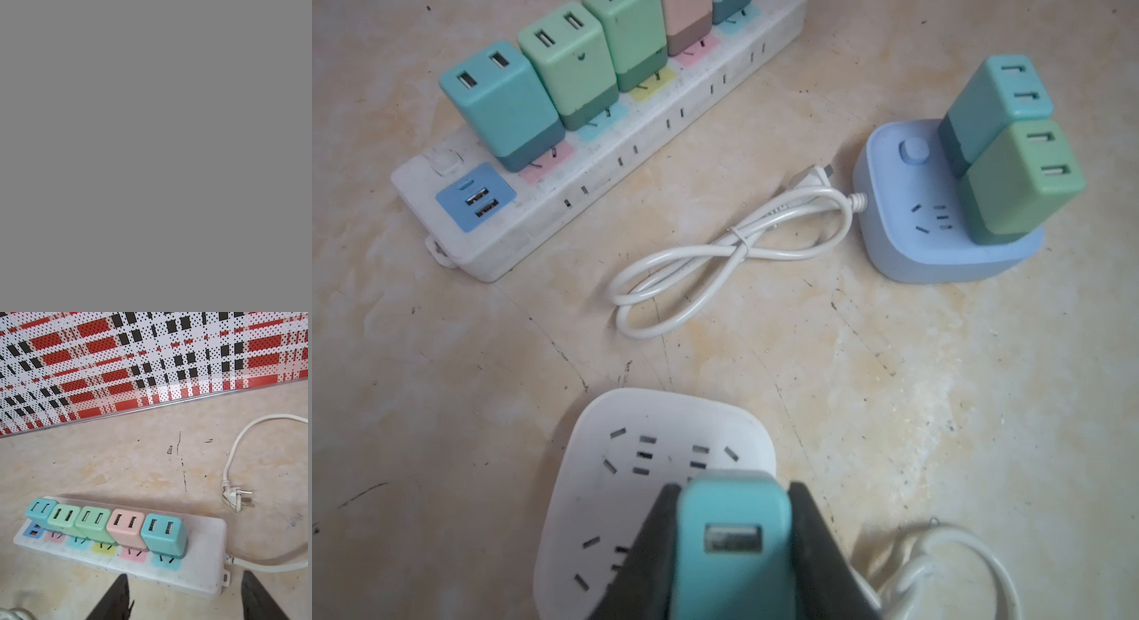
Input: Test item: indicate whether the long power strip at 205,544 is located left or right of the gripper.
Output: Right
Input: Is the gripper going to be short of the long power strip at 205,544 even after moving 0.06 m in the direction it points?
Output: Yep
